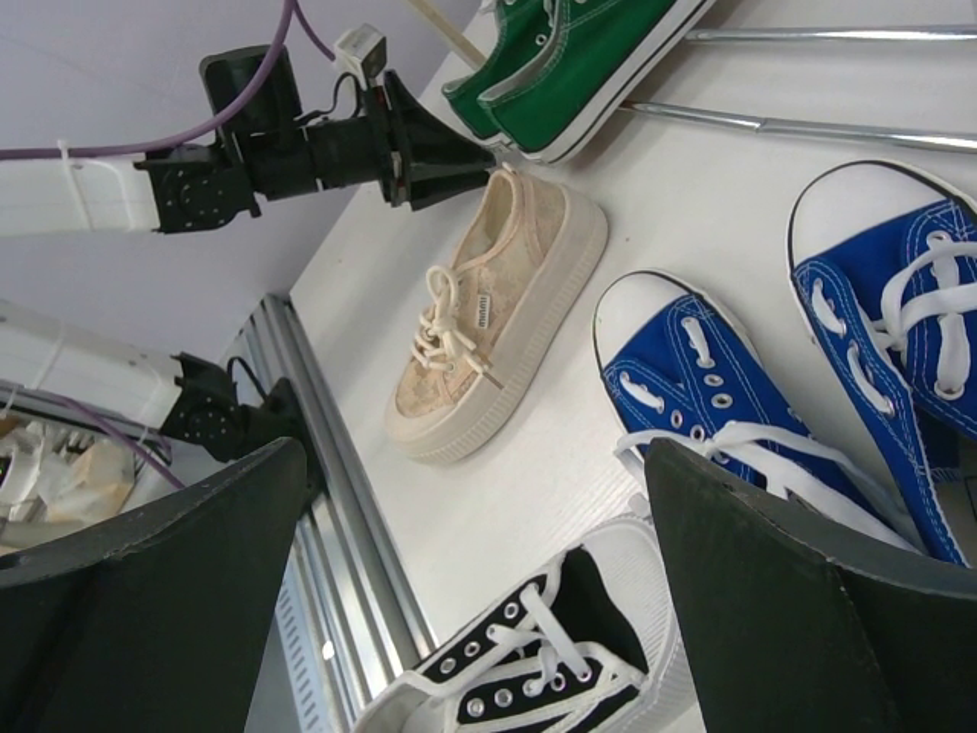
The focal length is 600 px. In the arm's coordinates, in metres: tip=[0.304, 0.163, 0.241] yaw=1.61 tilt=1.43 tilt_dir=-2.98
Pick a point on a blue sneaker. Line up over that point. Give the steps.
Blue sneaker: at (880, 243)
Going straight down, the gripper lands at: (770, 579)
Offset right in the image ~ 0.096 m
Offset up in the image ~ 0.134 m
Image right, in the arm's axes = (cos(yaw), sin(yaw)) = (cos(1.61), sin(1.61)) = (-0.039, 0.999)
Image up, in the arm's axes = (-sin(yaw), cos(yaw)) = (-0.999, -0.039)
Move = offset right * image right + offset up * image up = 0.096 * (-0.039, 0.999) + 0.134 * (-0.999, -0.039) = (-0.138, 0.091) m
Target = tip + move = (0.304, 0.163) + (-0.138, 0.091) = (0.166, 0.254) m
Length of the move = sqrt((-0.138)**2 + 0.091**2) = 0.165 m
Lined up to begin with (within 0.02 m)? 0.165 >= 0.02, so no
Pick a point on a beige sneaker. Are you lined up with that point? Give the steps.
Beige sneaker: at (530, 251)
Going straight down, the gripper lands at: (770, 579)
Offset right in the image ~ -0.097 m
Offset up in the image ~ 0.230 m
Image right, in the arm's axes = (cos(yaw), sin(yaw)) = (cos(1.61), sin(1.61)) = (-0.039, 0.999)
Image up, in the arm's axes = (-sin(yaw), cos(yaw)) = (-0.999, -0.039)
Move = offset right * image right + offset up * image up = -0.097 * (-0.039, 0.999) + 0.230 * (-0.999, -0.039) = (-0.226, -0.106) m
Target = tip + move = (0.304, 0.163) + (-0.226, -0.106) = (0.078, 0.057) m
Length of the move = sqrt((-0.226)**2 + (-0.106)**2) = 0.250 m
Lined up (within 0.02 m)? 0.250 >= 0.02, so no
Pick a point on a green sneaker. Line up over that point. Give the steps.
Green sneaker: at (605, 45)
Going straight down, the gripper lands at: (770, 579)
Offset right in the image ~ -0.011 m
Offset up in the image ~ 0.369 m
Image right, in the arm's axes = (cos(yaw), sin(yaw)) = (cos(1.61), sin(1.61)) = (-0.039, 0.999)
Image up, in the arm's axes = (-sin(yaw), cos(yaw)) = (-0.999, -0.039)
Move = offset right * image right + offset up * image up = -0.011 * (-0.039, 0.999) + 0.369 * (-0.999, -0.039) = (-0.368, -0.025) m
Target = tip + move = (0.304, 0.163) + (-0.368, -0.025) = (-0.064, 0.138) m
Length of the move = sqrt((-0.368)**2 + (-0.025)**2) = 0.369 m
Lined up to begin with (within 0.02 m)? 0.369 >= 0.02, so no
